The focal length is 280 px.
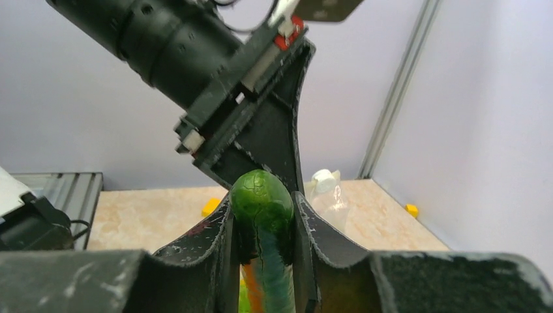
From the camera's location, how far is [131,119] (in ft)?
1.91

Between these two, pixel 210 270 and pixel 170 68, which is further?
pixel 170 68

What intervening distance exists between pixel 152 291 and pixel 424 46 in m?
0.84

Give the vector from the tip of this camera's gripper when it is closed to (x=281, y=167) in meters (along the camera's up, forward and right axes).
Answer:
(0.015, 0.030, 0.007)

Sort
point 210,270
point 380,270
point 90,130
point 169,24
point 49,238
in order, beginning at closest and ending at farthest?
point 380,270
point 210,270
point 169,24
point 49,238
point 90,130

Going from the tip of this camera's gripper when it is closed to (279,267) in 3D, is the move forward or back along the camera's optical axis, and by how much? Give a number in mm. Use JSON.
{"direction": "back", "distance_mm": 29}

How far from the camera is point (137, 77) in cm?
54.8

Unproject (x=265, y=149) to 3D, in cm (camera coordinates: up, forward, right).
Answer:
(0.6, 17.4, -0.7)

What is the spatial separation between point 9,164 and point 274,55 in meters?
0.65

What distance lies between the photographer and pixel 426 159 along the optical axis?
71.2 cm

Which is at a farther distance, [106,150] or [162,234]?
[106,150]

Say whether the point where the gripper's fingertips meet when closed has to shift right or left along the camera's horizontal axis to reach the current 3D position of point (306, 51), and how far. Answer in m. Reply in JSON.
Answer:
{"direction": "right", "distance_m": 0.021}

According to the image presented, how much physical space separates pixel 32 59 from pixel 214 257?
0.60 meters

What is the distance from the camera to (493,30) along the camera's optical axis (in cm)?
56.6

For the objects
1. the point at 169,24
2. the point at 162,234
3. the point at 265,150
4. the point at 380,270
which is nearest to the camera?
the point at 380,270

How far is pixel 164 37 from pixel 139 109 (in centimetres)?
48.4

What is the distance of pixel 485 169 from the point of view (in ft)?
1.92

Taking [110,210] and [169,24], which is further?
[110,210]

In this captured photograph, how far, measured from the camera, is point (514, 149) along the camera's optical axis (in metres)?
0.54

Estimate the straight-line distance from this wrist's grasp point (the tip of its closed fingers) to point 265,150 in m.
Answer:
0.04

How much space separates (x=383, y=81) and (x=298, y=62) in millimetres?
672

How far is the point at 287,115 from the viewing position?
6.92 inches

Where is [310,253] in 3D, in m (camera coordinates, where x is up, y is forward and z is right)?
(-0.027, 0.081, 0.010)

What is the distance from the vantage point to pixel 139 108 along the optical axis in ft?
1.89

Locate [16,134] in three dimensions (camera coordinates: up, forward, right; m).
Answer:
(0.045, 0.521, -0.486)

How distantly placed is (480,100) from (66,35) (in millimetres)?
805

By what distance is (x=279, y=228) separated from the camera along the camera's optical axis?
0.11 m
